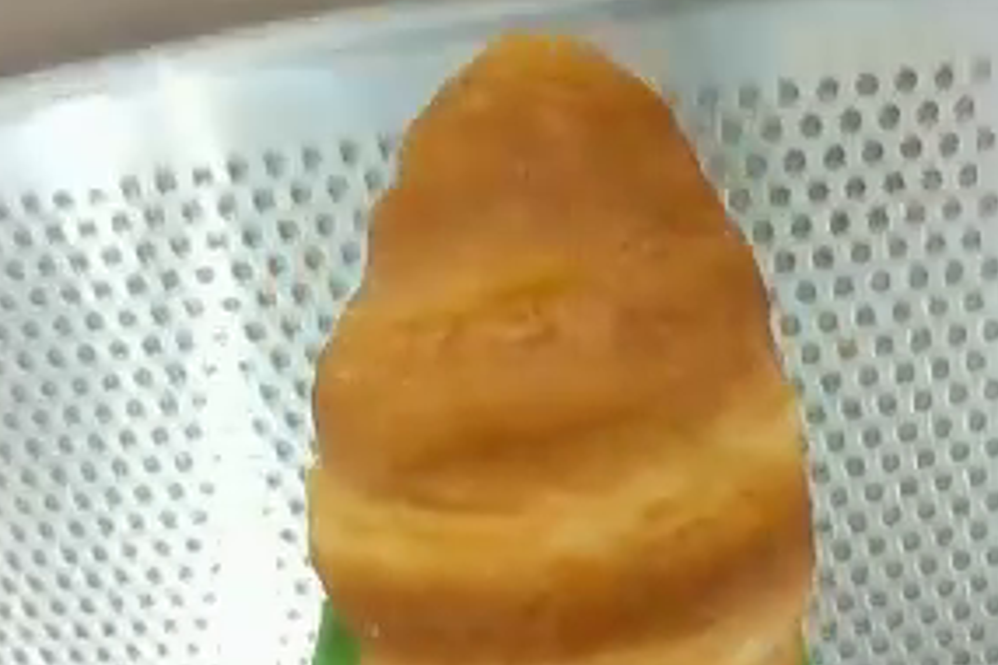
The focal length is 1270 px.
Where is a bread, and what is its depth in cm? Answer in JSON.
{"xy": [562, 530], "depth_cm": 10.7}
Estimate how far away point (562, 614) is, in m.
0.106
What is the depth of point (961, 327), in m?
0.266
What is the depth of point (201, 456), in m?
0.281
